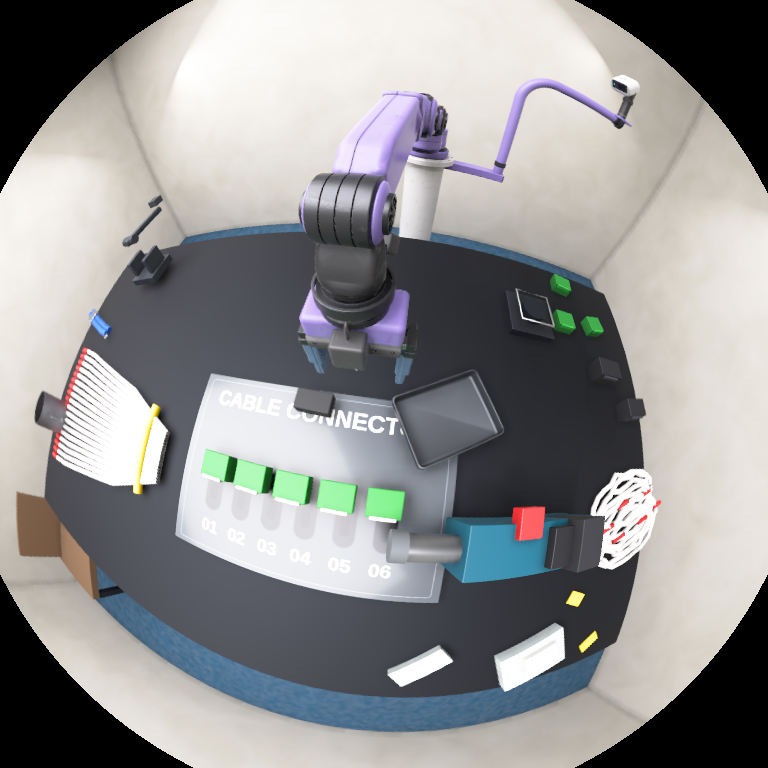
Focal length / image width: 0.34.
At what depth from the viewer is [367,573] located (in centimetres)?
36.6

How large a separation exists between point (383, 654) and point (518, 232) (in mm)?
2455

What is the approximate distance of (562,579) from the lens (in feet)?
1.165

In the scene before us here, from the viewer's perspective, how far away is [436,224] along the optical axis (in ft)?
5.778

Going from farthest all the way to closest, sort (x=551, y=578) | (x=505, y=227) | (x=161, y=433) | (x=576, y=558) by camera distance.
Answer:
(x=505, y=227), (x=161, y=433), (x=551, y=578), (x=576, y=558)

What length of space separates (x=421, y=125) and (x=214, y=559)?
0.775m

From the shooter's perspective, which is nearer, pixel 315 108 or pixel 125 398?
pixel 125 398

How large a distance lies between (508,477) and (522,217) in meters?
1.985

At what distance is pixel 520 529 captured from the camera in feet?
0.971

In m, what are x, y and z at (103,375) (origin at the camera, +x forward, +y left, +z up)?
(0.495, 0.941, 0.029)

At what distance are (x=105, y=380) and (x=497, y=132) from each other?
7.453 feet

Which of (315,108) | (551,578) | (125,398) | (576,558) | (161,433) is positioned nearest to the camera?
(576,558)

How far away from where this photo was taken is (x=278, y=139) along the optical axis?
1.116m

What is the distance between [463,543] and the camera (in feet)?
1.024

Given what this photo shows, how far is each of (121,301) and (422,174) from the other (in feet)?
3.948

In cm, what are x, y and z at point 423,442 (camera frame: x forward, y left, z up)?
(45.8, -7.2, -10.6)

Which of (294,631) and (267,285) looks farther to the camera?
(267,285)

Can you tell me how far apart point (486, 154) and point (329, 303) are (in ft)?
6.085

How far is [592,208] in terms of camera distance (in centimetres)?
118.0

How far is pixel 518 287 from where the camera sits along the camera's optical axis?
25.47 inches

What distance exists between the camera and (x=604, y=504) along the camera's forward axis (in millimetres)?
398

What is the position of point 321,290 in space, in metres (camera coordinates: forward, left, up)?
(0.196, 0.051, 0.076)

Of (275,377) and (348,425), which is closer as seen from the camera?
(348,425)
